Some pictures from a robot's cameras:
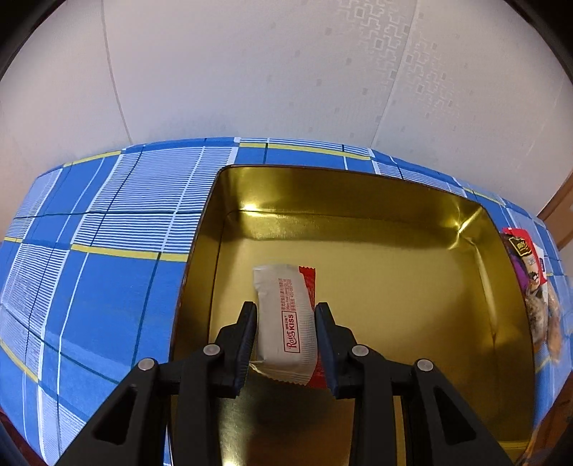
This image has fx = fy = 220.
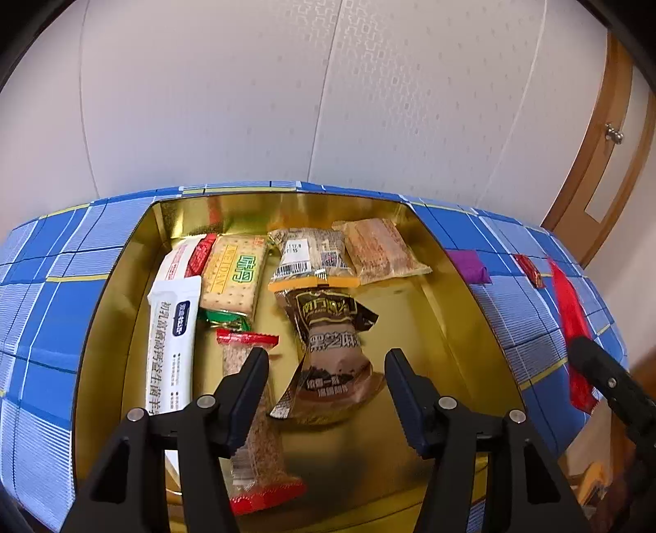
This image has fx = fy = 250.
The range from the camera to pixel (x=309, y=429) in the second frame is 14.6 cm.
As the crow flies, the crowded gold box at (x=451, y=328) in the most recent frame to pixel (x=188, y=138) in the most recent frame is 41.6 cm.
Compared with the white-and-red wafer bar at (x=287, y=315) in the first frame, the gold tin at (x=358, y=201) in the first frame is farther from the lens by 6.9 cm.
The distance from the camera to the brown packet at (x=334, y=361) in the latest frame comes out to 13.9 cm.
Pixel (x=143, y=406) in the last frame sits 12.8 cm from the camera.
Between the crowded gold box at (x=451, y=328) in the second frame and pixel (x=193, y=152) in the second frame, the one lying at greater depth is pixel (x=193, y=152) in the second frame.
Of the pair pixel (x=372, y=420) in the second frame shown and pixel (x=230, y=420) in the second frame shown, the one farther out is pixel (x=372, y=420) in the second frame shown.
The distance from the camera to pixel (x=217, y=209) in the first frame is 15.3 cm.
